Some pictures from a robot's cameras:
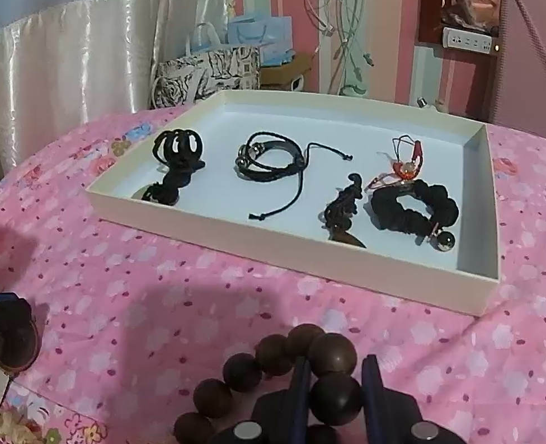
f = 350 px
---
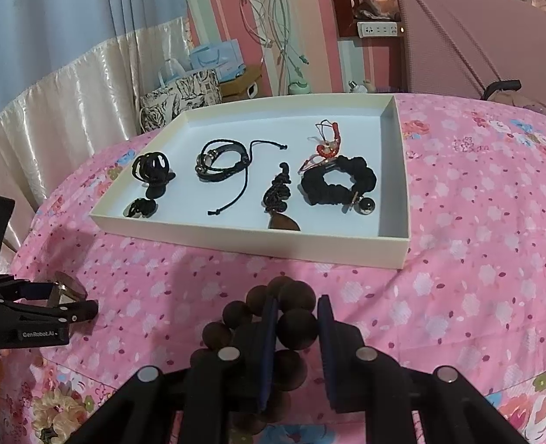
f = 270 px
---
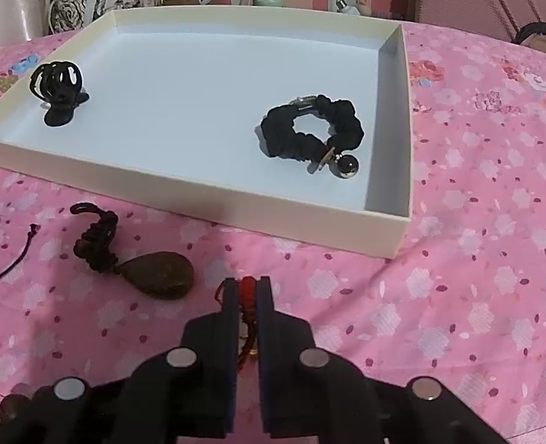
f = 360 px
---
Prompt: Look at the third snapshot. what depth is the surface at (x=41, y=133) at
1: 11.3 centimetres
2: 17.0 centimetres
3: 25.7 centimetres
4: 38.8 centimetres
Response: 3

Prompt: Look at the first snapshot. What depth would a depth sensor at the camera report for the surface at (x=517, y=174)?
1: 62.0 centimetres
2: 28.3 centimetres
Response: 2

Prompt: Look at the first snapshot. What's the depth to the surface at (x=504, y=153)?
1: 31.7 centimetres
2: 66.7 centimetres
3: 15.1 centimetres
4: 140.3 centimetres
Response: 1

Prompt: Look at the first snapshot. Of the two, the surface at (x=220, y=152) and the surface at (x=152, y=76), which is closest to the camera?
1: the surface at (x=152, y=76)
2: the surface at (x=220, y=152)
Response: 2

